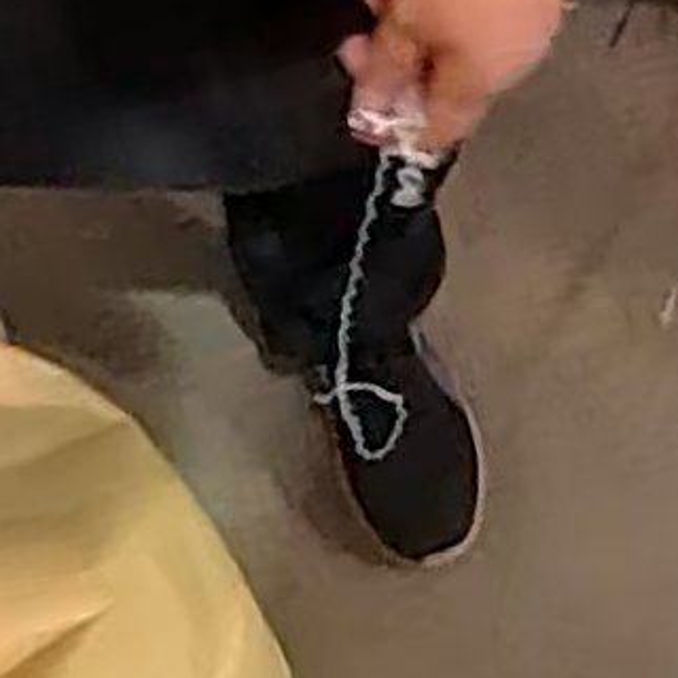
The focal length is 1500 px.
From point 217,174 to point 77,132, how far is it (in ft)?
0.28

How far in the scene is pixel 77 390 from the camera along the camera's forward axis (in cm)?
67.8

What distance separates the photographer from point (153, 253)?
1086 mm

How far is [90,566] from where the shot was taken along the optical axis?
511mm

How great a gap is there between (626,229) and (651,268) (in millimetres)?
37

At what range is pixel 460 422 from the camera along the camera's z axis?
3.344 ft

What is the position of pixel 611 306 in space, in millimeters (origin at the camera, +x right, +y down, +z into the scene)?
(200, -24, 1097)

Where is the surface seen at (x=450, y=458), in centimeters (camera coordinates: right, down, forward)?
(7.5, 8.0, 100.8)

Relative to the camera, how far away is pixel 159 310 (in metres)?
1.08

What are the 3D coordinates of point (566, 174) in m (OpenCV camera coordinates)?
(0.174, -0.126, 1.140)

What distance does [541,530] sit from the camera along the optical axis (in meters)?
1.02

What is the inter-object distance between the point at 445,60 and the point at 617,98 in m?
0.68

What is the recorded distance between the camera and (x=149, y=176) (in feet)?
2.69

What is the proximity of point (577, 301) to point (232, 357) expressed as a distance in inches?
10.07

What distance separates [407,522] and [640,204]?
1.039 ft

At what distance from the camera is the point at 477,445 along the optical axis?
102.3cm

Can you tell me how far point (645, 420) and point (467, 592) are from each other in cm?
18.1

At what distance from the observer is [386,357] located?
3.339 ft
